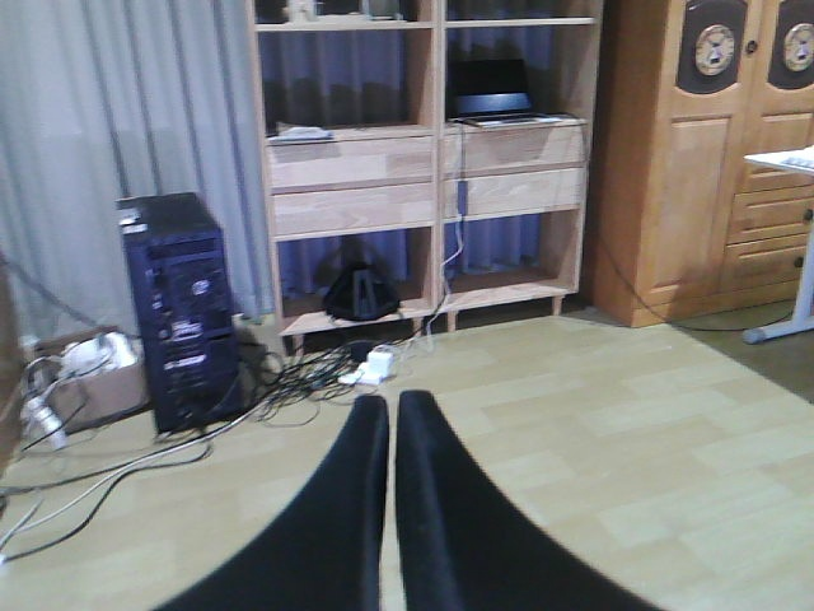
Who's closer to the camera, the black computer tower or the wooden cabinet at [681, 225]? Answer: The black computer tower
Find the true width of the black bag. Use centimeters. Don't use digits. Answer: Twenty-two centimetres
